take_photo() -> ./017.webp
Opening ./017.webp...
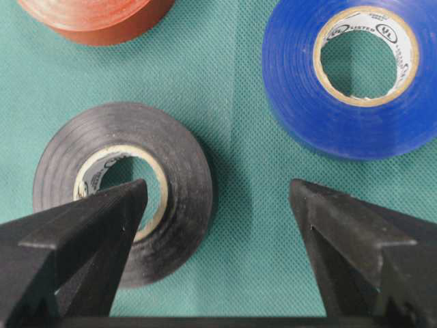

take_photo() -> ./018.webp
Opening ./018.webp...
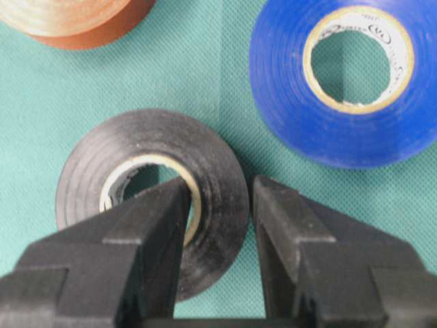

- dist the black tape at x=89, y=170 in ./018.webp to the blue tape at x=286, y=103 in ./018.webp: 7.2 cm
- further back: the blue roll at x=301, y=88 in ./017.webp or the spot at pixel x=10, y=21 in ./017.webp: the spot at pixel x=10, y=21 in ./017.webp
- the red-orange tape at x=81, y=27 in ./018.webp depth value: 16.0 cm
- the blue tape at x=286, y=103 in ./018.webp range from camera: 15.4 cm
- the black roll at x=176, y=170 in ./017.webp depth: 16.5 cm
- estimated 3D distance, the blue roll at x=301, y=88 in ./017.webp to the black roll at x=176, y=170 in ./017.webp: 5.4 cm
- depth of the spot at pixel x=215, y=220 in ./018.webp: 14.7 cm
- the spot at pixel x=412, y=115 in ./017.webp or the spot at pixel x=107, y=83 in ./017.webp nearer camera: the spot at pixel x=412, y=115 in ./017.webp
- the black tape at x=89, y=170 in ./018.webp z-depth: 15.3 cm
